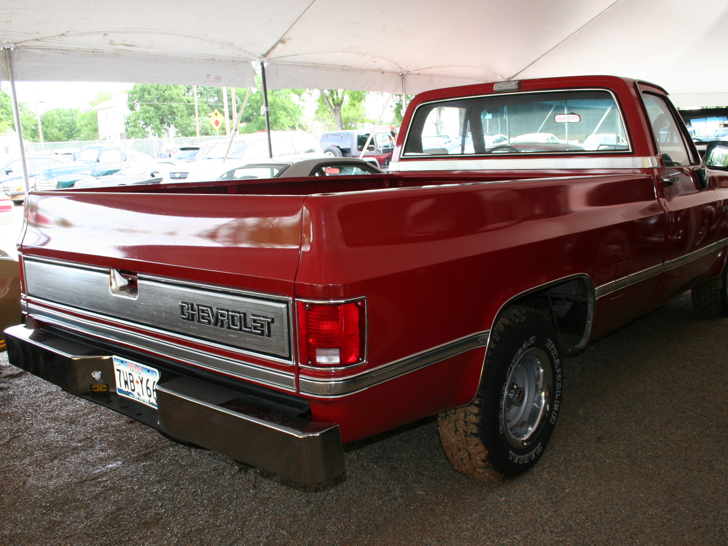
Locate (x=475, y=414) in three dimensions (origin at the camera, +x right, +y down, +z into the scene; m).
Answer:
(0.45, 0.56, 2.39)

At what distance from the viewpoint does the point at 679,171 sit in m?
3.72

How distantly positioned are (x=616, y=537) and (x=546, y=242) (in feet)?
3.85

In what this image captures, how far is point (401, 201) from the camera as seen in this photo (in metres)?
1.95

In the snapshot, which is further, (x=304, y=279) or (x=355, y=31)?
(x=355, y=31)

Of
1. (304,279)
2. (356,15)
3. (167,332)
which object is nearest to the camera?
(304,279)

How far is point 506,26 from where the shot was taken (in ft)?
31.9

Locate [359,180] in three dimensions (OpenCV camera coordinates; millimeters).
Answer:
(-26, -640, 4161)

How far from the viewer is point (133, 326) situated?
7.52 feet

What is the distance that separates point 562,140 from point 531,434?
1906 mm

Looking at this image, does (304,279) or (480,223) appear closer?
(304,279)

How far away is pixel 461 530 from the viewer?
2.36m

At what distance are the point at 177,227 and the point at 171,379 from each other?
53cm

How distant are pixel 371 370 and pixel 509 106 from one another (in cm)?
265

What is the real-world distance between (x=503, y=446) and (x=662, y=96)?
274 centimetres

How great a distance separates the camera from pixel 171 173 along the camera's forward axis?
14.6 m

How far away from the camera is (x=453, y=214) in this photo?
2111mm

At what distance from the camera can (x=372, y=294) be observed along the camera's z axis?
1811 mm

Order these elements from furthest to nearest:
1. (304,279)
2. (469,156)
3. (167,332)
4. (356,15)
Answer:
(356,15) > (469,156) > (167,332) > (304,279)

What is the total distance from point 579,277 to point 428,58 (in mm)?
8586

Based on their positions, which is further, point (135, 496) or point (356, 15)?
point (356, 15)

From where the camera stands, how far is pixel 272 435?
5.92 feet

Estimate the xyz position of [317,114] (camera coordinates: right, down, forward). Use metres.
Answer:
(-4.22, -14.54, 55.22)
